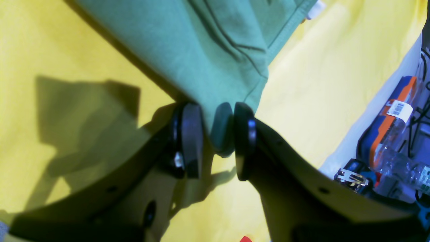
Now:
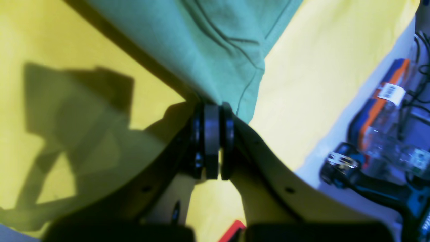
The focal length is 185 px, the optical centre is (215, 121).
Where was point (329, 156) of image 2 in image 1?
[339, 172]
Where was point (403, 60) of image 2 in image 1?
[410, 77]
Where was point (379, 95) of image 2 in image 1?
[388, 112]
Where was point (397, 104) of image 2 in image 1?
[405, 121]
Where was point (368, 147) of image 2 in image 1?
[379, 164]
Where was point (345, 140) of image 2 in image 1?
[355, 157]
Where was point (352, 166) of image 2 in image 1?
[363, 184]
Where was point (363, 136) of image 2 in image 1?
[374, 153]
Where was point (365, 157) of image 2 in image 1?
[377, 175]
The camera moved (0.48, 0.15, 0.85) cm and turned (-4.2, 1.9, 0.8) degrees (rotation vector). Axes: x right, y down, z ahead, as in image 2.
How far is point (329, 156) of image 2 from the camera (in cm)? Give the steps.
Match in image 1: (339, 172)
Lens distortion: small
Without the rotation = (339, 172) rotated by (4.2, -1.9, -0.8) degrees = (329, 155)
Disparity in y = 155 - 156 = -1 px, too small to triangulate
Depth by eye: about 34.8 cm
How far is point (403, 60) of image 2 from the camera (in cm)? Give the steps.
Match in image 1: (410, 77)
Lens distortion: small
Without the rotation = (410, 77) rotated by (4.2, -1.9, -0.8) degrees = (401, 61)
Disparity in x = 401 - 403 = -2 px, too small to triangulate
Depth by eye: about 36.7 cm
